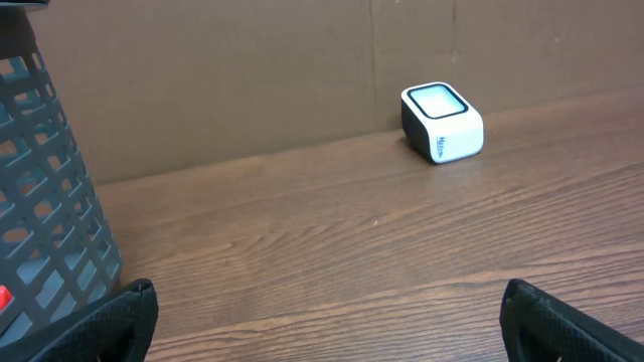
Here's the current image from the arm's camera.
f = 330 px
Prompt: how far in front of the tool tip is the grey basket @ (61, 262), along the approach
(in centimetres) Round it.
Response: about 12 centimetres

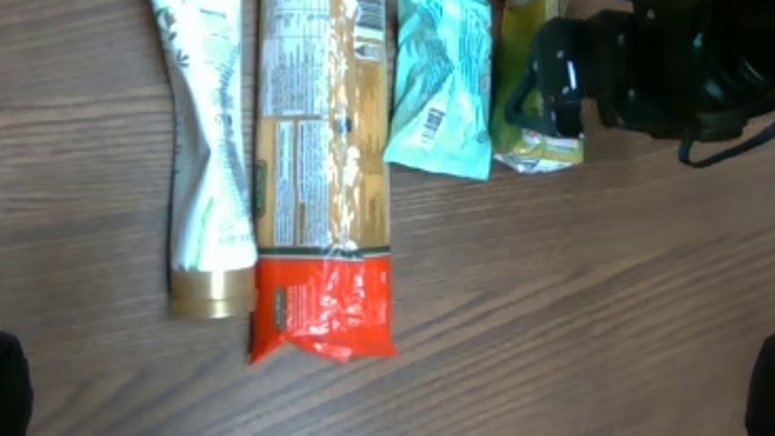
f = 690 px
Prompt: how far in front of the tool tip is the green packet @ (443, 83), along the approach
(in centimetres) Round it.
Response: about 34 centimetres

